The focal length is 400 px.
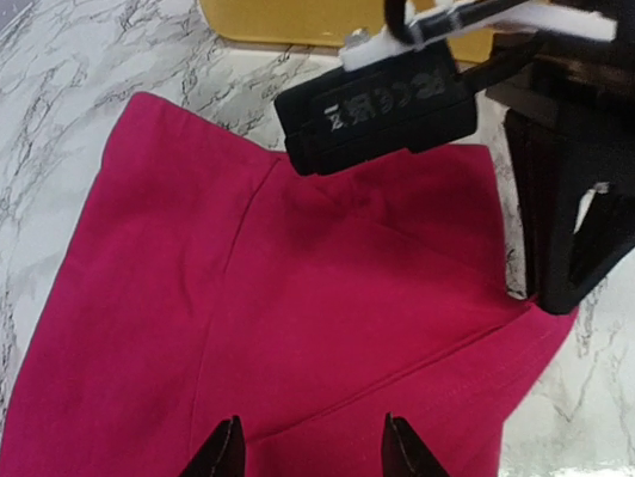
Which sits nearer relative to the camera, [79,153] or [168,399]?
[168,399]

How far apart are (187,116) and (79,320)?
11.5 centimetres

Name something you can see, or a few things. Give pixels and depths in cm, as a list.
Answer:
- pink garment (278, 304): 16.7 cm

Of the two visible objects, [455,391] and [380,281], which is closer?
[455,391]

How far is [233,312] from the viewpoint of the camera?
0.540 feet

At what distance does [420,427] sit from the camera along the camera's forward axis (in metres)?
0.140

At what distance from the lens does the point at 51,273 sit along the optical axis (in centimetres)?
18.9

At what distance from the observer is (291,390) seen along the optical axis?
0.152 meters

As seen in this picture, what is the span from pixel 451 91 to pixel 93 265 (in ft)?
0.565

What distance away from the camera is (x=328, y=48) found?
268mm

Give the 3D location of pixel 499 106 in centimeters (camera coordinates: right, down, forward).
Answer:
(12.1, -8.6, 23.8)

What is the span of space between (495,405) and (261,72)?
0.241 meters

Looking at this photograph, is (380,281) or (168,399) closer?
(168,399)

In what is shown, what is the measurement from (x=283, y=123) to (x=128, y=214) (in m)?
0.116

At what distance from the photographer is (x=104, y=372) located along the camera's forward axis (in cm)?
15.4

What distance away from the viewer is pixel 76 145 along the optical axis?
234mm

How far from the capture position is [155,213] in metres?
0.185

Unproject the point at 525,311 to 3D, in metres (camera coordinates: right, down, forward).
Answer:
(0.085, 0.030, 0.147)
